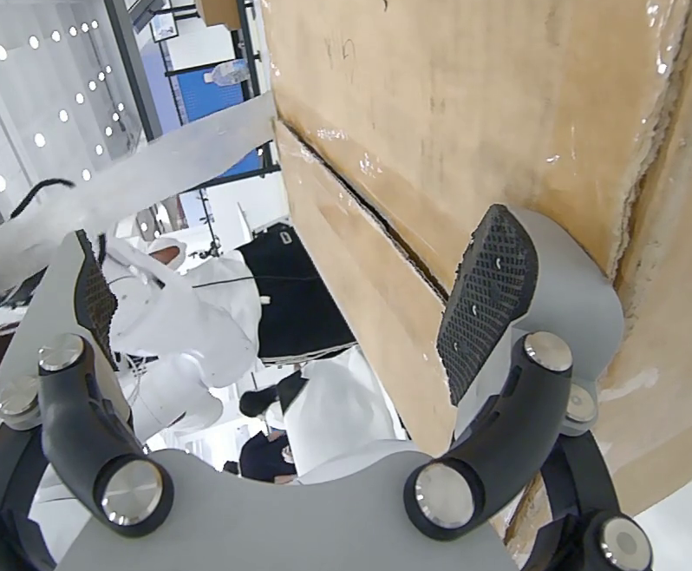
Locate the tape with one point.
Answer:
(169, 163)

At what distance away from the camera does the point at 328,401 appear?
5.731ft

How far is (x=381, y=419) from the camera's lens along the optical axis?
1766mm

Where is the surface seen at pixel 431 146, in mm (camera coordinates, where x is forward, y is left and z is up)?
(129, -26, 43)

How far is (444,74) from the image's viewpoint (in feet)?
0.364

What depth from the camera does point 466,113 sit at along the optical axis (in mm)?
112

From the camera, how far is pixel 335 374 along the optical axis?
1.783 metres

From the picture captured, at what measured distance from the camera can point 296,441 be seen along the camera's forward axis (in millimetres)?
1697

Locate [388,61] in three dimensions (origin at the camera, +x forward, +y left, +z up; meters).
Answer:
(0.130, -0.014, 0.074)

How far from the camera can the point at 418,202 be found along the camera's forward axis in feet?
0.490

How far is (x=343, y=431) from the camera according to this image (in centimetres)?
172.5
